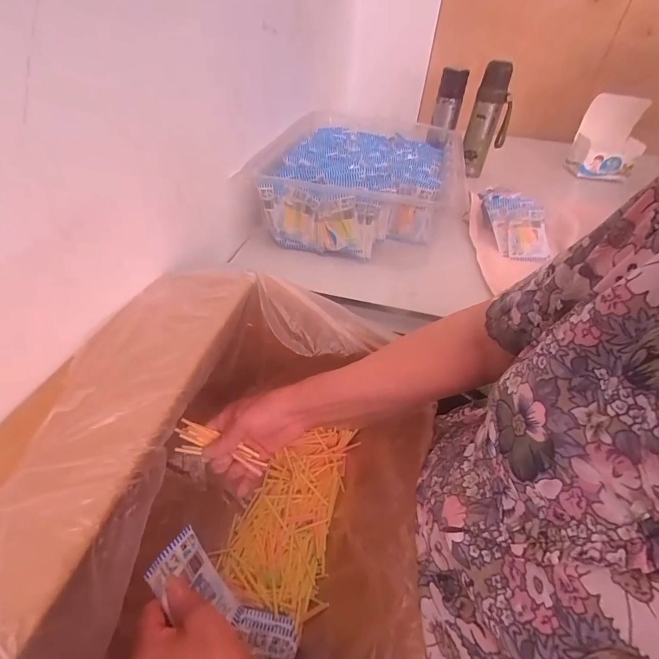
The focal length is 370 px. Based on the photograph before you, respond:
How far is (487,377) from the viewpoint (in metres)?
0.351

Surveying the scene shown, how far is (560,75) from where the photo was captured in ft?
4.095

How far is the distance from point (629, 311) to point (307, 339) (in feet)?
0.961

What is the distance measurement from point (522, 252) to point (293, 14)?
2.636 ft

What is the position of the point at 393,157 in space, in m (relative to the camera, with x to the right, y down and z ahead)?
(0.133, -0.360, 0.767)

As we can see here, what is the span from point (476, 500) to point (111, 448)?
0.860 feet

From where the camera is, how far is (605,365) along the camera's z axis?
20.3cm

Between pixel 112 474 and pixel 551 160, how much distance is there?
151.5 centimetres

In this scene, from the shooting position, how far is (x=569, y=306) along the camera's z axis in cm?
25.3

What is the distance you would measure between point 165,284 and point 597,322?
15.32 inches

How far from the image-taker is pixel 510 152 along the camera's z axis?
1353 millimetres

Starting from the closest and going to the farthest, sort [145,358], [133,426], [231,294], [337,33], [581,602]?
[581,602] → [133,426] → [145,358] → [231,294] → [337,33]

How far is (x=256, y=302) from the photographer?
17.10 inches

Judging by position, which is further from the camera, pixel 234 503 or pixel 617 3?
pixel 617 3

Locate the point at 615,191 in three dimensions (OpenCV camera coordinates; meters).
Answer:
(0.829, -0.400, 1.063)

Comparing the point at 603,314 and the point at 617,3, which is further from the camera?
the point at 617,3

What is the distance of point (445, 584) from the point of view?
0.273 meters

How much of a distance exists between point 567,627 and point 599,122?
125.1cm

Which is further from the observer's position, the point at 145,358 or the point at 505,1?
the point at 505,1

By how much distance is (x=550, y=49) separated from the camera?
1.255 meters

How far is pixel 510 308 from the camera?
1.017ft

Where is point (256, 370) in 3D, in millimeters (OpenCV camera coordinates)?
(-92, 51, 463)

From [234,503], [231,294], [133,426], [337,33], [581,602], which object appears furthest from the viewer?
[337,33]
